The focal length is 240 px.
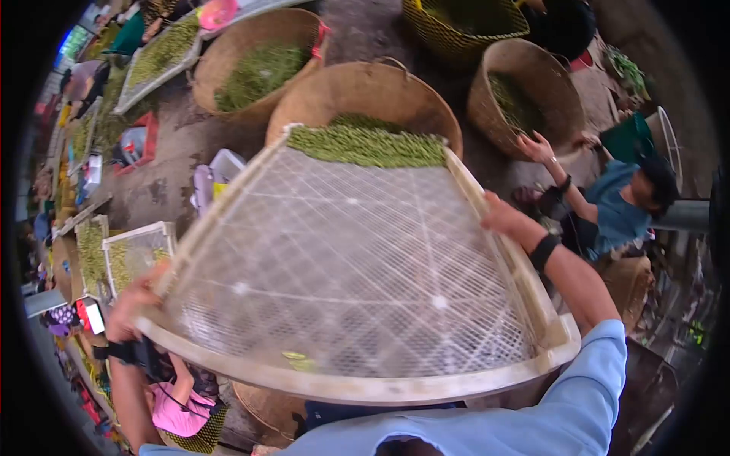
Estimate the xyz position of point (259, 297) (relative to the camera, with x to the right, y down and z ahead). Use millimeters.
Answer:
(-159, 104, 293)

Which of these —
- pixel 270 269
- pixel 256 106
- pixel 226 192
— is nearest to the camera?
pixel 270 269

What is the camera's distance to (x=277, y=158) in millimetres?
649

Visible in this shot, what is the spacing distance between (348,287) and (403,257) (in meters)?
0.104

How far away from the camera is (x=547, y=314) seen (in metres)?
0.214

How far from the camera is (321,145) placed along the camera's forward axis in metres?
0.697

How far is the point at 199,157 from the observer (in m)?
0.986

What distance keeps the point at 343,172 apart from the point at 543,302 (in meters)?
0.537

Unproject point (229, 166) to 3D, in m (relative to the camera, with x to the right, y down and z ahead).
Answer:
(-0.579, -0.235, 0.810)

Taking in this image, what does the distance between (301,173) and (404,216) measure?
0.306 m

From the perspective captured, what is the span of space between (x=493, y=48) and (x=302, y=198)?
3.308 ft

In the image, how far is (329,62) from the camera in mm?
1005

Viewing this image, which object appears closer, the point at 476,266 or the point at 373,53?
the point at 476,266

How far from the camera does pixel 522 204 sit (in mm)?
1104

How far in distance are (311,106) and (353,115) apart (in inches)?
8.60

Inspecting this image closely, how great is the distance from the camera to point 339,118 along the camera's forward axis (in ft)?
3.008

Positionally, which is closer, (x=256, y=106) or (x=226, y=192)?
(x=226, y=192)

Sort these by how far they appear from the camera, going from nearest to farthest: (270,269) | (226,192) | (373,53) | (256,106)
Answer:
(270,269), (226,192), (256,106), (373,53)

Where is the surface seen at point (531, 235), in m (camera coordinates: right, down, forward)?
(0.238, 0.017, 0.288)

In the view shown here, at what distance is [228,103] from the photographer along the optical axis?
73.4cm

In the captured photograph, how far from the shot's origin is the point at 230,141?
1.020 metres

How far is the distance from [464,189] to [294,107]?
0.624 m
